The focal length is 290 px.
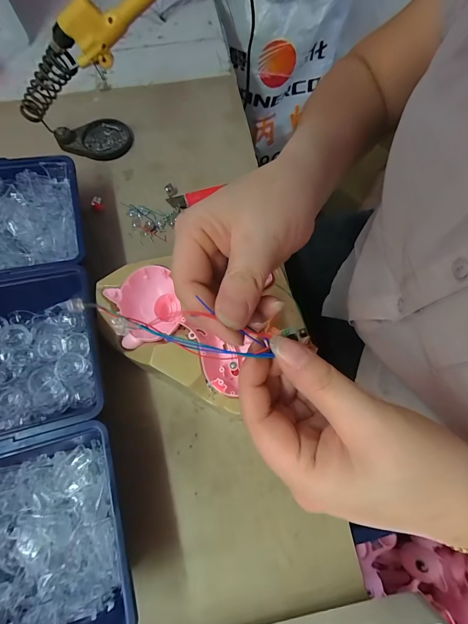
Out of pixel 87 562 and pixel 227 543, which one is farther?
pixel 227 543

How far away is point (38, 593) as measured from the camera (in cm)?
21.2

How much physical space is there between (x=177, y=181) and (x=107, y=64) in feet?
0.45

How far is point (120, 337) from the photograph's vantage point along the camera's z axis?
28.2cm

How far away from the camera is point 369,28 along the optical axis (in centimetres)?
73.8

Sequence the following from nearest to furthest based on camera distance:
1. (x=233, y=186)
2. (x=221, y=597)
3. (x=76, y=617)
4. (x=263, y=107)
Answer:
(x=233, y=186), (x=76, y=617), (x=221, y=597), (x=263, y=107)

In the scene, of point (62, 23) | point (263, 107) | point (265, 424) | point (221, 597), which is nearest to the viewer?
point (265, 424)

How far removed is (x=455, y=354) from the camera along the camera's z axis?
0.19m

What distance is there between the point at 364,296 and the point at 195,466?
8.81 inches

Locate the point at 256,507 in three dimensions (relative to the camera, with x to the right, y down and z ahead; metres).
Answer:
(0.020, 0.173, 0.260)

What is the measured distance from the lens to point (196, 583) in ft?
0.79

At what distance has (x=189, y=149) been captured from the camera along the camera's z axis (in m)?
0.42

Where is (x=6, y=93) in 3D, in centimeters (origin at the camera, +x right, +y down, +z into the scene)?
(-37.0, -35.5, 47.6)

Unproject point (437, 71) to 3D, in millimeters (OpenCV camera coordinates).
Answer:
(136, -160, 195)

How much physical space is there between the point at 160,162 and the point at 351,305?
316mm

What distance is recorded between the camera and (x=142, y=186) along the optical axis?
388 mm

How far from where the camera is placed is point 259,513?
0.26m

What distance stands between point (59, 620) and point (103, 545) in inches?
1.83

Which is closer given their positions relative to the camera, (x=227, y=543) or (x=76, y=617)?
(x=76, y=617)

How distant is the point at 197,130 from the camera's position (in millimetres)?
415

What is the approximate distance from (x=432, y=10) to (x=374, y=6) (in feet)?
2.43

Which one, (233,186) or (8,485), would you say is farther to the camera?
(8,485)

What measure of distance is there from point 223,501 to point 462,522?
0.644ft
